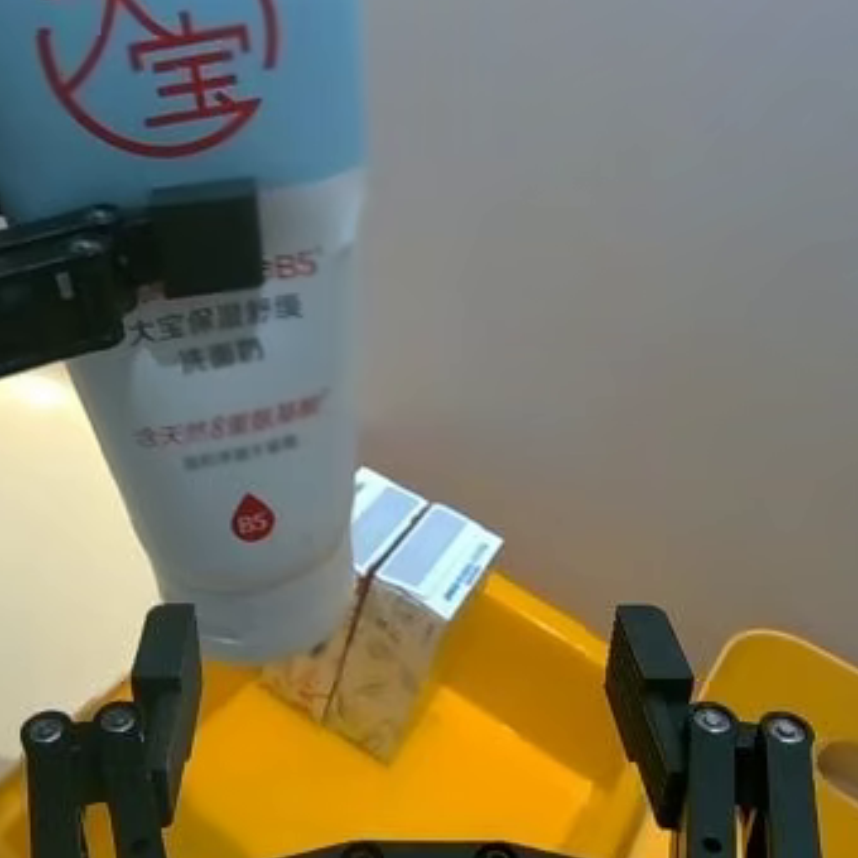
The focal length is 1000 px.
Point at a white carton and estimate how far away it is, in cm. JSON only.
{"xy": [420, 589], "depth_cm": 39.4}
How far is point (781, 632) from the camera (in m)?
0.41
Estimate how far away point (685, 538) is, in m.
0.43
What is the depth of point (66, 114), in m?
0.14
